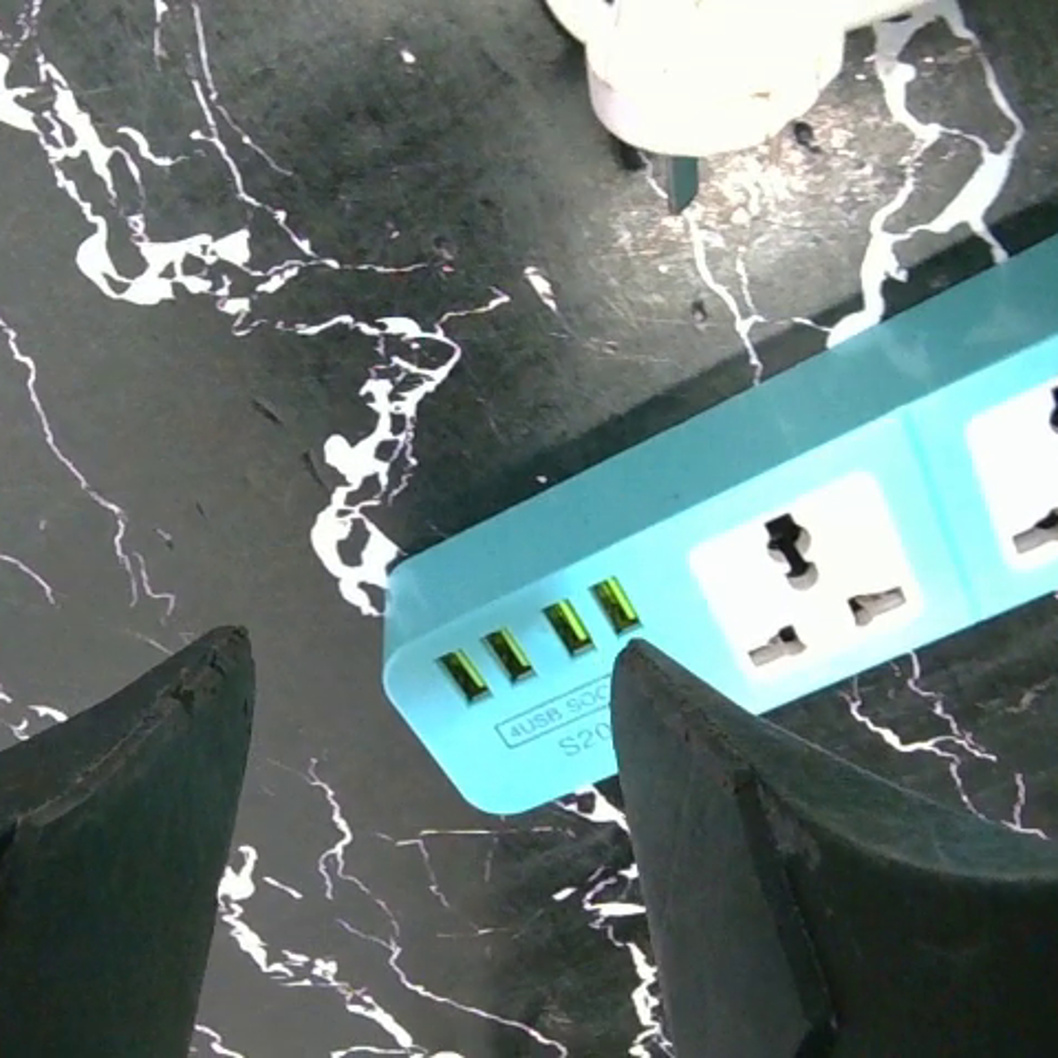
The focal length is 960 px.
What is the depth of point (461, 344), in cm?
17.9
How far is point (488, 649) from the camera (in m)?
0.178
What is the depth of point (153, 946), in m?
0.100
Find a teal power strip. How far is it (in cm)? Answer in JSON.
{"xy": [1041, 428], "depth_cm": 15.5}
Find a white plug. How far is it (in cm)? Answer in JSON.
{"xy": [710, 67], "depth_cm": 12.6}
